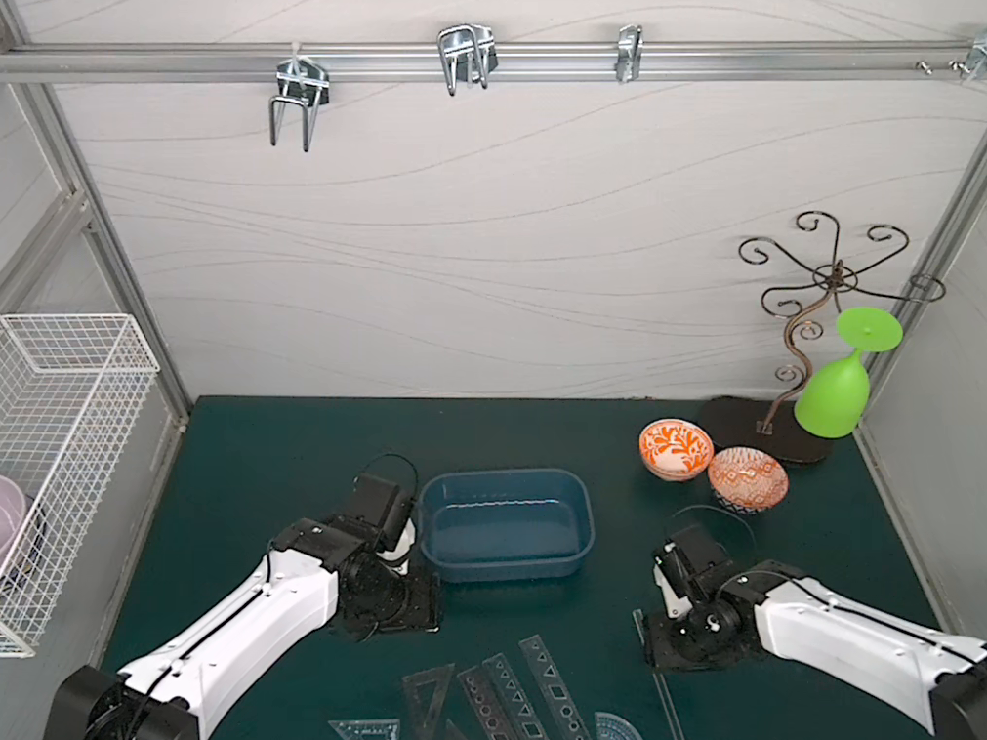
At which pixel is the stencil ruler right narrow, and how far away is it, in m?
(568, 721), 0.885 m
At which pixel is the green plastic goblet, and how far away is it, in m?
(830, 404), 0.921 m
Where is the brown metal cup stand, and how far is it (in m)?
(768, 426), 1.169 m
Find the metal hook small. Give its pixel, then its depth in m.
(629, 54), 0.801 m
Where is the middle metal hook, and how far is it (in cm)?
(468, 48), 77.6 cm
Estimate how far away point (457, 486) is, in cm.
104.8
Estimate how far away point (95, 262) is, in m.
1.011
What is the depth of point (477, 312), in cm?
113.0
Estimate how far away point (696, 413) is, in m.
1.205
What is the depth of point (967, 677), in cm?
48.4
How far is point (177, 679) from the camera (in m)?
0.467
